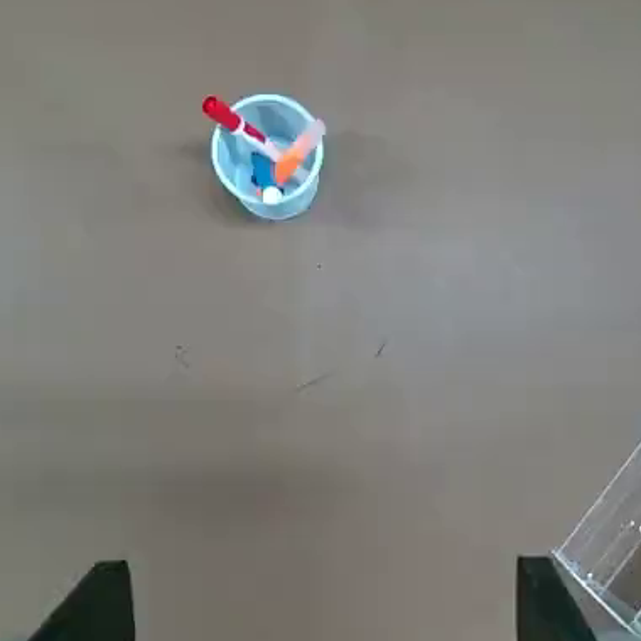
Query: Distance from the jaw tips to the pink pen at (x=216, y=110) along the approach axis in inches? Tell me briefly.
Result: That'd be 14.5 inches.
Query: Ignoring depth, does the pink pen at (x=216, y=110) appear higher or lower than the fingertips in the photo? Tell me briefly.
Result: The pink pen at (x=216, y=110) is higher in the photo.
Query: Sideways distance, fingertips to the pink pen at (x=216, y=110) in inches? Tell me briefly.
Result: Best guess: 4.3 inches to the left.
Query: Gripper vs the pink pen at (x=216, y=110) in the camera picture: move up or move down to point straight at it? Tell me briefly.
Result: Head up to aim at the pink pen at (x=216, y=110).
